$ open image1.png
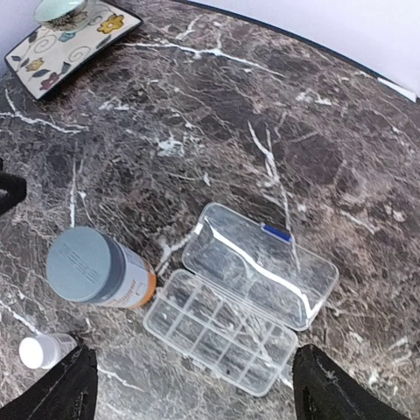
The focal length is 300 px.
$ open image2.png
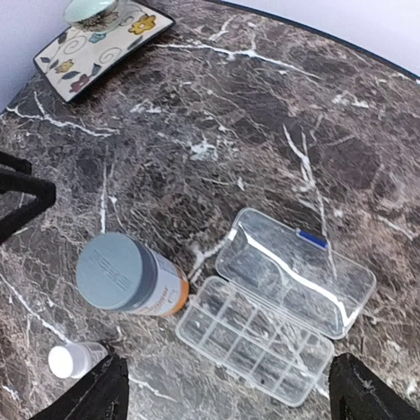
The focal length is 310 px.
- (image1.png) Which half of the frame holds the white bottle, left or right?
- Left
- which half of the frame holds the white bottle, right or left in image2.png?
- Left
